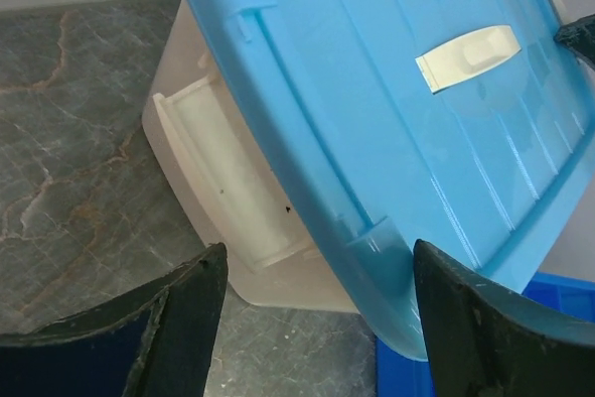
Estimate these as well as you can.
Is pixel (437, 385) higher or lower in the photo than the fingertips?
lower
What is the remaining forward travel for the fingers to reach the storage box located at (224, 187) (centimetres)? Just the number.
3.0
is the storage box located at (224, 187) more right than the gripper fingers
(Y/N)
N
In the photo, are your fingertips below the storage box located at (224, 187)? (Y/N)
Y
